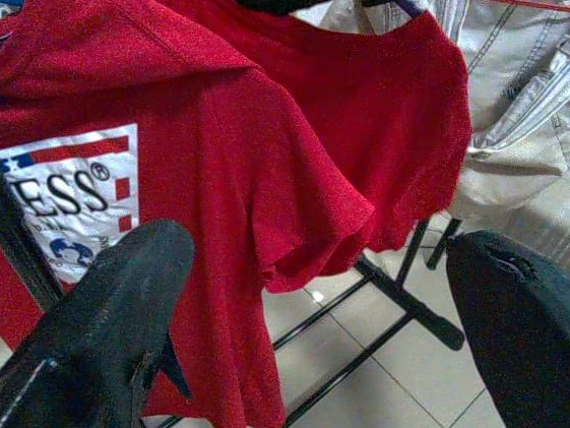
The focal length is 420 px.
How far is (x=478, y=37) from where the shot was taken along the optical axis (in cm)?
59.5

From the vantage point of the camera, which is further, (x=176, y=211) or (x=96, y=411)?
(x=176, y=211)

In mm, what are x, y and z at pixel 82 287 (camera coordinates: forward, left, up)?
(68, 34, -12)

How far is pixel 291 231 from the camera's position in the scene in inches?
11.79

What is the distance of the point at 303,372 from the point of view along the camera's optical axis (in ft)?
2.902

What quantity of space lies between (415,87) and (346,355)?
28.91 inches

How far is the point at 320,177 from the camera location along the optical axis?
0.263 m

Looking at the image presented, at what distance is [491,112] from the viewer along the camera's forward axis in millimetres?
652

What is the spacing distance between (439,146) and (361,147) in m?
0.062

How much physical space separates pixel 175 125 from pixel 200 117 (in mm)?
19

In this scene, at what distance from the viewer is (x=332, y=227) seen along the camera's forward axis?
0.904 feet

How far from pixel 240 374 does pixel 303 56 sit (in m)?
0.323

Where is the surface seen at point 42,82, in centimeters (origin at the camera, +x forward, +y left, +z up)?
(23.1, 13.8, 7.5)

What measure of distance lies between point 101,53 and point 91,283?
0.188m

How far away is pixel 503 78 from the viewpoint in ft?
2.040

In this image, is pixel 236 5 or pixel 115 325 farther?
pixel 236 5

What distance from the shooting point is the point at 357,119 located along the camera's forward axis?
1.109 feet

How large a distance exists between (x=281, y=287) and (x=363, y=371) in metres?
0.657

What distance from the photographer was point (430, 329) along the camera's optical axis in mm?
969

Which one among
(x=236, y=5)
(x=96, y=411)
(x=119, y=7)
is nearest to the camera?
(x=96, y=411)

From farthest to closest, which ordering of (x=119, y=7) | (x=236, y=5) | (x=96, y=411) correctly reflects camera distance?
1. (x=236, y=5)
2. (x=119, y=7)
3. (x=96, y=411)

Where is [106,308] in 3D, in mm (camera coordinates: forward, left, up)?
(64, 28, -15)

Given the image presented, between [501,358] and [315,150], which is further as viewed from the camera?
[315,150]
